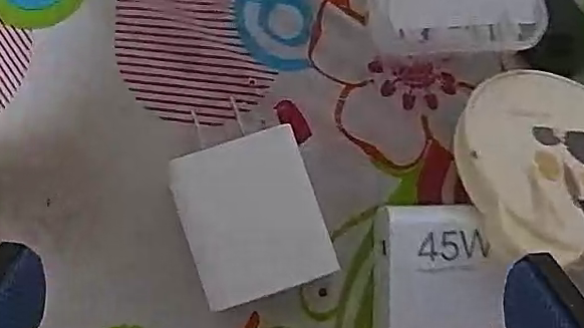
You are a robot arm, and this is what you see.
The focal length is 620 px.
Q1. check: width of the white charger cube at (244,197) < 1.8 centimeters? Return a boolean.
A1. false

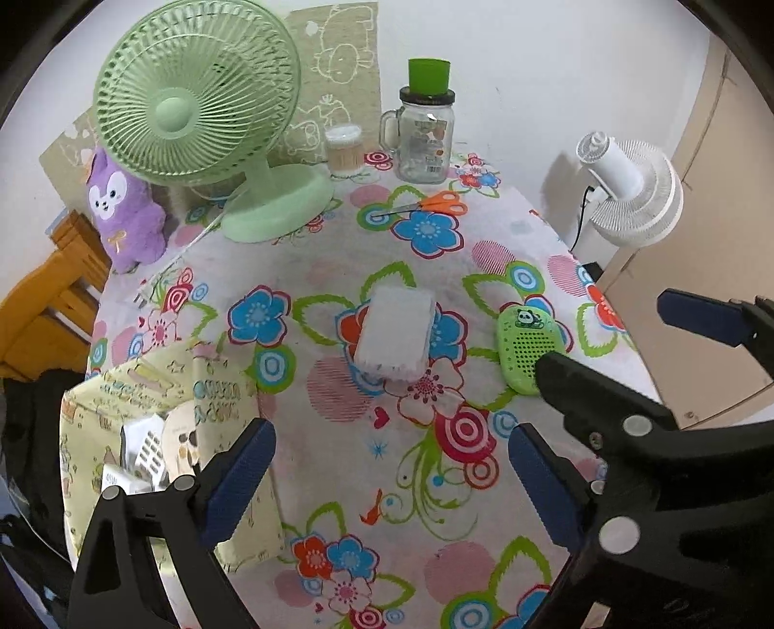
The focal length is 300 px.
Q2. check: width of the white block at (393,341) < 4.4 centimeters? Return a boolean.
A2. false

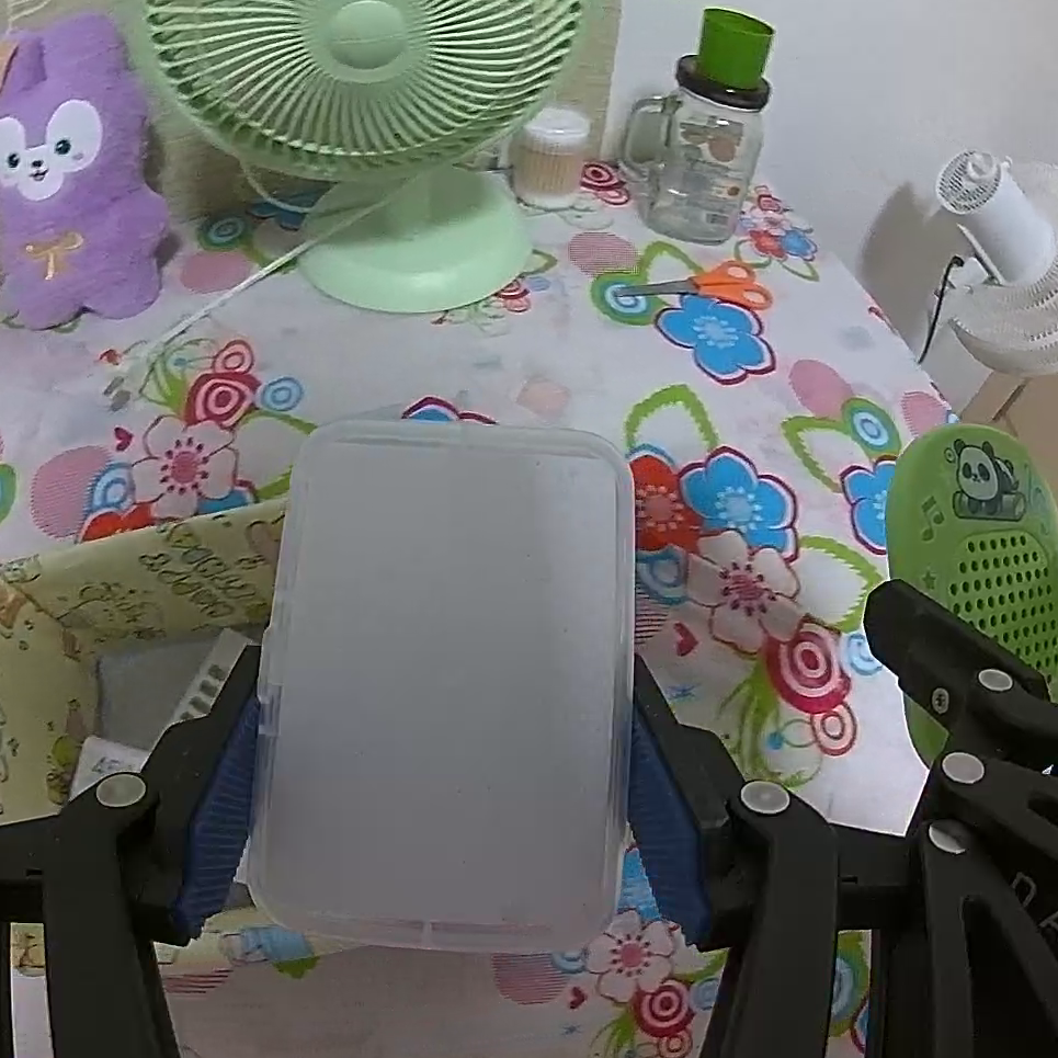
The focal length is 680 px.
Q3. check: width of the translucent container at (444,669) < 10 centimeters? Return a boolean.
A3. true

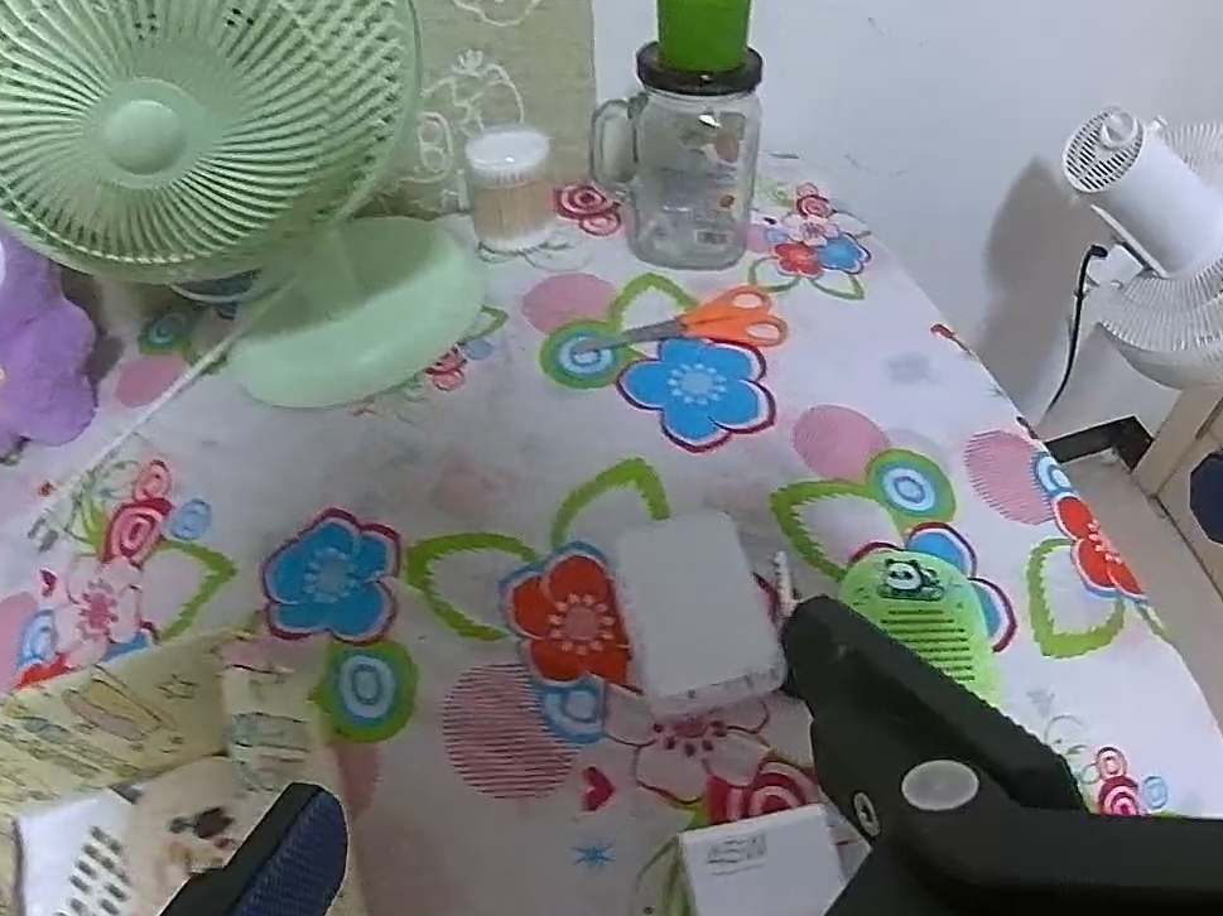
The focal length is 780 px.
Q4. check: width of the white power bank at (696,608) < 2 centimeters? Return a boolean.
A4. false

